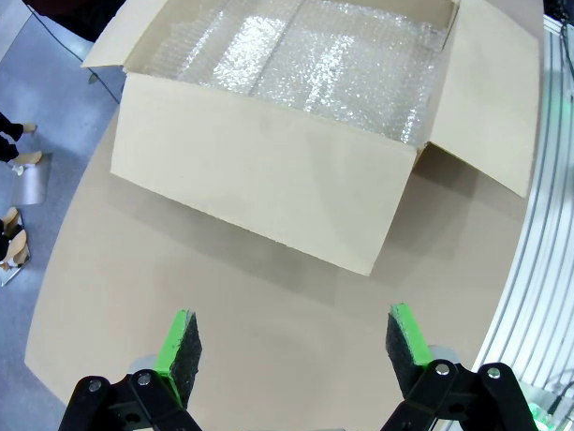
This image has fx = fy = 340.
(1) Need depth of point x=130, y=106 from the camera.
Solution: Around 36.9 centimeters.
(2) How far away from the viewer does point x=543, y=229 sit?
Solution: Maybe 35.9 centimeters.
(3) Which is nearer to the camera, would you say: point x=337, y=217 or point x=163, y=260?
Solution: It looks like point x=337, y=217 is nearer.
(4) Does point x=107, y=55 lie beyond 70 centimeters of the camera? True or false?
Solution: false
